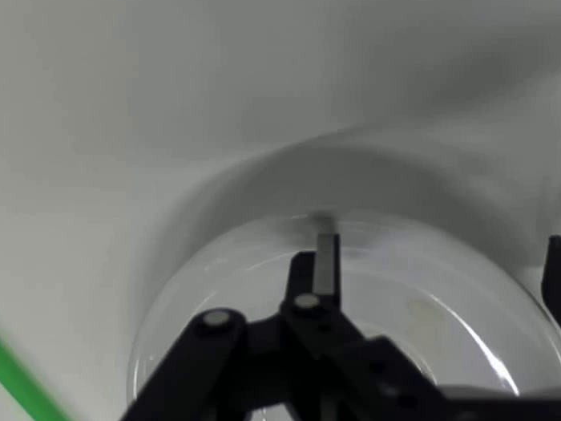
Seen from the camera, the spot at (519,372) lies at a depth of 17.8 cm.
Seen from the camera, the spot at (332,231) lies at a depth of 18.0 cm.
Seen from the camera, the spot at (277,146) lies at a depth of 17.9 cm.
